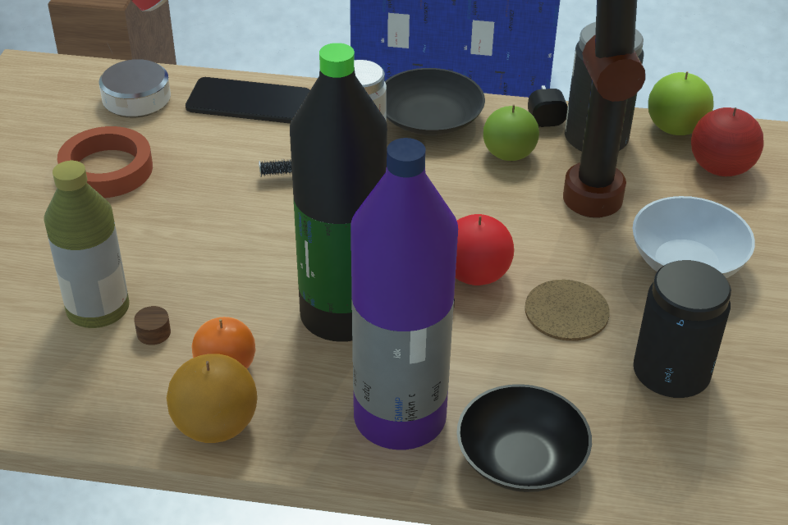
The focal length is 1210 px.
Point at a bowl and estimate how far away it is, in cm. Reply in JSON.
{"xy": [693, 234], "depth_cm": 133.3}
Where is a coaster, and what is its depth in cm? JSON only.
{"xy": [567, 310], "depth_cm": 124.9}
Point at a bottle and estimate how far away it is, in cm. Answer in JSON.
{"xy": [402, 303], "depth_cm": 99.0}
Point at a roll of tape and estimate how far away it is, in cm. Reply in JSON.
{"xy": [112, 142], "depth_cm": 144.0}
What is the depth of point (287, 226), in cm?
134.8
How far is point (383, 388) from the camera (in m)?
1.063
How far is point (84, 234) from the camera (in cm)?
114.6
